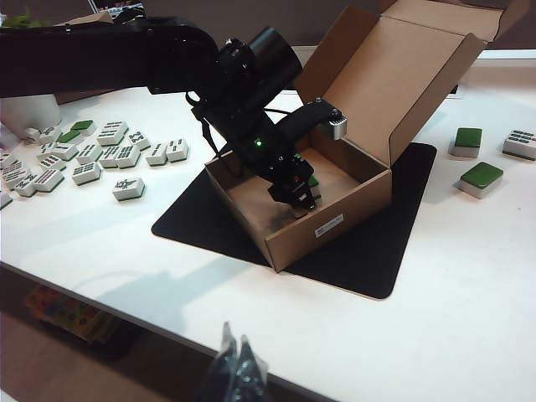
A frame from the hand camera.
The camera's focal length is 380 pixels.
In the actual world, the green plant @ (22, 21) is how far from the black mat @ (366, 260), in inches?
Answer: 35.2
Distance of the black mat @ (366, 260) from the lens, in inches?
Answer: 18.0
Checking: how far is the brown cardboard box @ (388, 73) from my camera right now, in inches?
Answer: 21.4
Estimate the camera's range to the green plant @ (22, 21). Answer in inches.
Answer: 32.9
